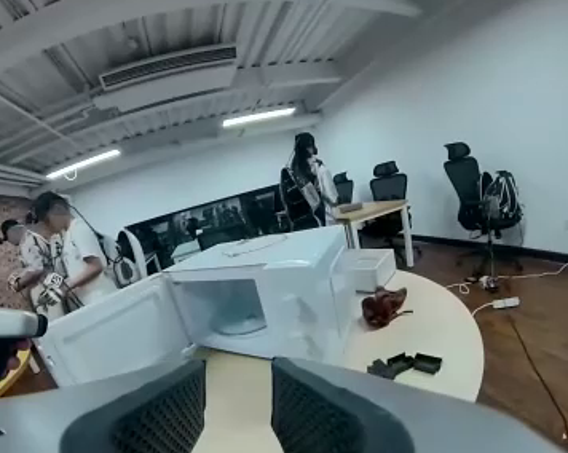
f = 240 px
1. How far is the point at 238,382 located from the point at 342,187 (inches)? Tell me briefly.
The straight-line distance between the point at 238,382 and the point at 342,187 is 140.9 inches.
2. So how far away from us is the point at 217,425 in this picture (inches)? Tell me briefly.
From where the picture was taken, the point at 217,425 is about 13.9 inches away.
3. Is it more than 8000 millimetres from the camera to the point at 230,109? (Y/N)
N
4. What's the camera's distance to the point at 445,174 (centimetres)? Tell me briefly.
The camera is separated from the point at 445,174 by 267.6 centimetres.
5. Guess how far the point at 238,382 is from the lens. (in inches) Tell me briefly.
The z-distance from the camera to the point at 238,382 is 18.4 inches.
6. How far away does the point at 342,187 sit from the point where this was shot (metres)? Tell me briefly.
The point at 342,187 sits 3.769 metres from the camera.
